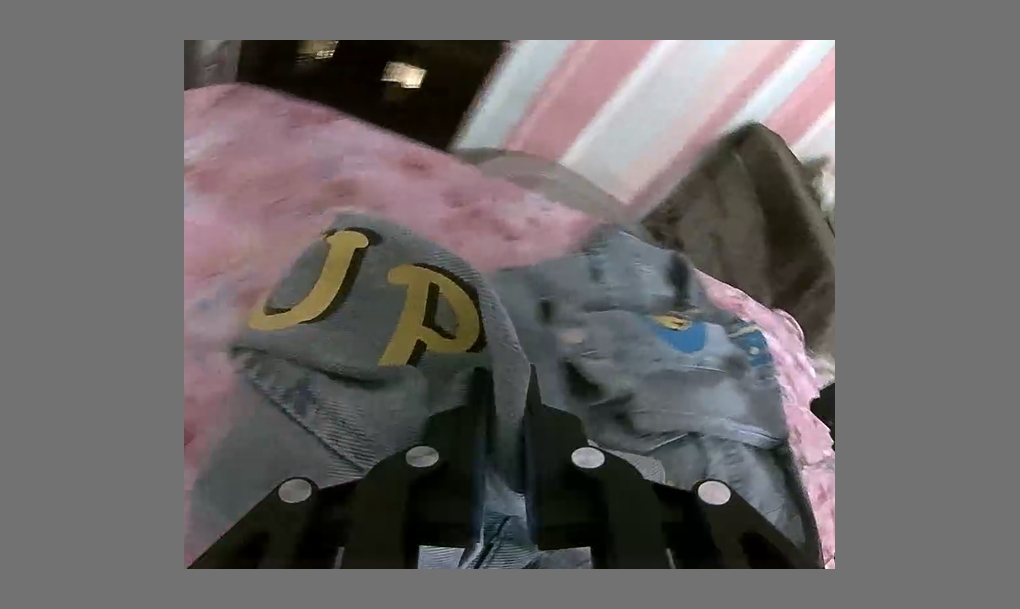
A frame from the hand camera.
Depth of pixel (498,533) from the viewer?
4.3 in

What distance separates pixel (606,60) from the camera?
28.7 in

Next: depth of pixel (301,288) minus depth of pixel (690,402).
-7.8 in

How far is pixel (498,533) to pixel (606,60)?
34.2 in

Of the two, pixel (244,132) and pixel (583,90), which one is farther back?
Pixel (583,90)

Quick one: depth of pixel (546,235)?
16.3 in

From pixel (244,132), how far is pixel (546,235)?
12.3 in

